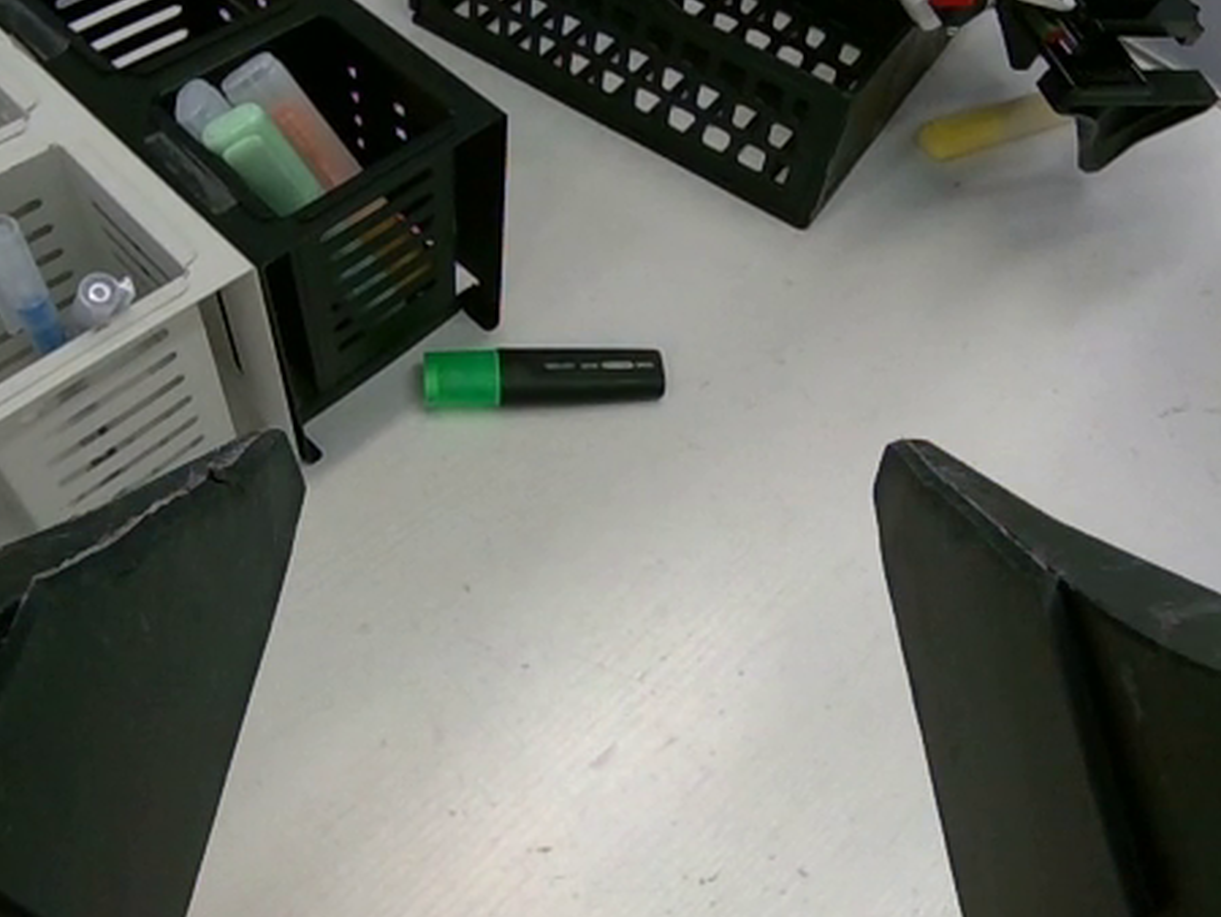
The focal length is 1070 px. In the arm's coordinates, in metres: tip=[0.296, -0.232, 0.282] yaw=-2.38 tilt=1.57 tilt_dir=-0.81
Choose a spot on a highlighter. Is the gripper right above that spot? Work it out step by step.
Highlighter: pixel (546, 381)
Where the gripper would land: (514, 889)
Offset right in the picture: about 0.000 m
Offset up in the picture: about 0.195 m
Picture right, in the arm's axes = (cos(yaw), sin(yaw)) = (cos(-2.38), sin(-2.38)) = (-0.724, -0.690)
Picture up, in the arm's axes = (-sin(yaw), cos(yaw)) = (0.690, -0.724)
Move = offset right * picture right + offset up * picture up = 0.000 * (-0.724, -0.690) + 0.195 * (0.690, -0.724) = (0.135, -0.141) m
New position = tip + move = (0.296, -0.232) + (0.135, -0.141) = (0.431, -0.373) m
Distance to move = sqrt(0.135^2 + (-0.141)^2) = 0.195 m
Lined up (within 0.02 m)? 0.195 >= 0.02, so no
